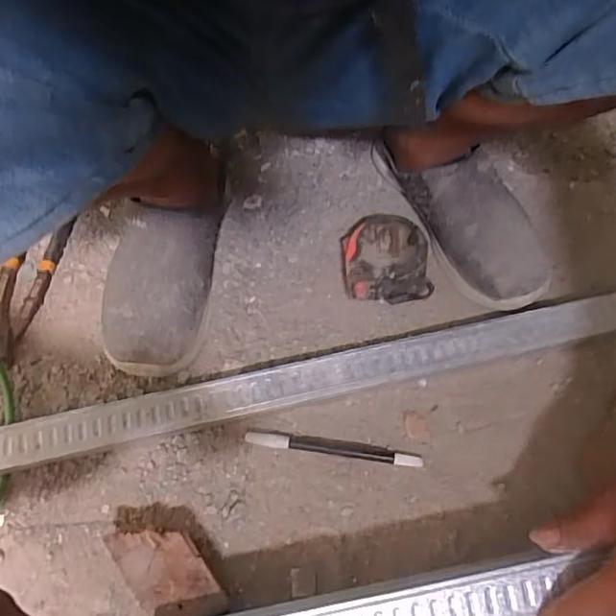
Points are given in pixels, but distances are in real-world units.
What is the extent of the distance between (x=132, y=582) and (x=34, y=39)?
339 millimetres

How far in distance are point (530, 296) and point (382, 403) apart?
0.165m

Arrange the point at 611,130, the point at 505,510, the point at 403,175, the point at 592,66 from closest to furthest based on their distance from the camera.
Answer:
1. the point at 592,66
2. the point at 505,510
3. the point at 403,175
4. the point at 611,130

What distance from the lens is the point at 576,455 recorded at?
0.455m

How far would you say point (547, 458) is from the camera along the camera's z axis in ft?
1.506

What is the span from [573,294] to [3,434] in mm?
521

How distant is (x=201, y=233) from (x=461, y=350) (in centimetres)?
25.2

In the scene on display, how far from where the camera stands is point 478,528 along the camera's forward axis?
0.432 meters

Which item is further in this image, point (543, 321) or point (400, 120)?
point (543, 321)

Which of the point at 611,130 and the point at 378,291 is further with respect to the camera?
the point at 611,130

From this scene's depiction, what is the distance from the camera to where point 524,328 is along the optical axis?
49.3cm

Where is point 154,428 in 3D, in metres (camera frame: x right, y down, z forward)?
(-0.125, 0.098, 0.457)

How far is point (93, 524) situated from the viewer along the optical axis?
1.456ft

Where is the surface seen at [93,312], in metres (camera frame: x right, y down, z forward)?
(-0.206, 0.004, 0.539)

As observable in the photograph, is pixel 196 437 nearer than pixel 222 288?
Yes

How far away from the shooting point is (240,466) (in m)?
0.461

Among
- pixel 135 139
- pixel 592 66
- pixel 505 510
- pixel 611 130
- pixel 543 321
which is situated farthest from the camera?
pixel 611 130

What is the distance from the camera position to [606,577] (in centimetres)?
32.7

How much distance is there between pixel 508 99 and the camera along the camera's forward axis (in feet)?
1.104

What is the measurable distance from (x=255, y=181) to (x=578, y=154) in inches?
14.41

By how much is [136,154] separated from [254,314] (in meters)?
0.234

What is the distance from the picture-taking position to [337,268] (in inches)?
22.14

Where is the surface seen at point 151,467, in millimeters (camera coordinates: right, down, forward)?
(-130, 132, 464)
